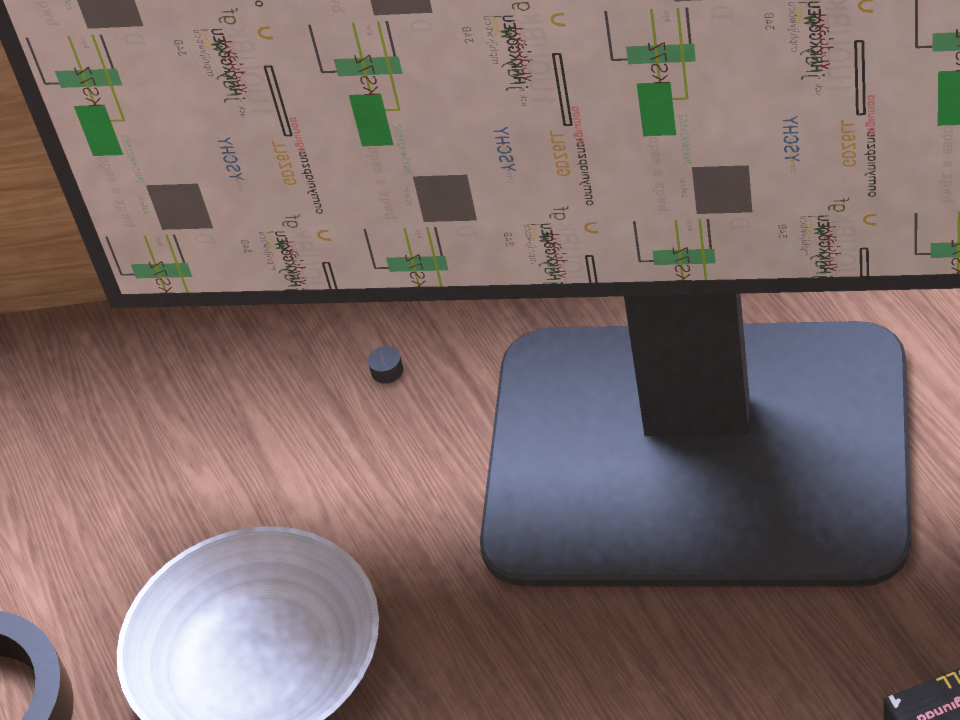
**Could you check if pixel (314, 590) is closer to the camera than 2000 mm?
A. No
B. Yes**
B. Yes

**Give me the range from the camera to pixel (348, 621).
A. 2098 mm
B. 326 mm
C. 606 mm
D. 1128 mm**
D. 1128 mm

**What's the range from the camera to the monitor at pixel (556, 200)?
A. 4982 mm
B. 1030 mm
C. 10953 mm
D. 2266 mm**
B. 1030 mm

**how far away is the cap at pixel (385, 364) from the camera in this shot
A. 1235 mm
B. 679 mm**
A. 1235 mm

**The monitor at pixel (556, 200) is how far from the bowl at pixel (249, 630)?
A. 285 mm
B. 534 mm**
A. 285 mm

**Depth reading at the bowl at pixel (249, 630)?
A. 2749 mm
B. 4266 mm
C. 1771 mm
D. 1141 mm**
D. 1141 mm

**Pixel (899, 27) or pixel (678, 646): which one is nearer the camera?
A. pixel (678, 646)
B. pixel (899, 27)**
B. pixel (899, 27)

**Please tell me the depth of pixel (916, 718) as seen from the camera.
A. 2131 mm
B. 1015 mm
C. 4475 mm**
B. 1015 mm

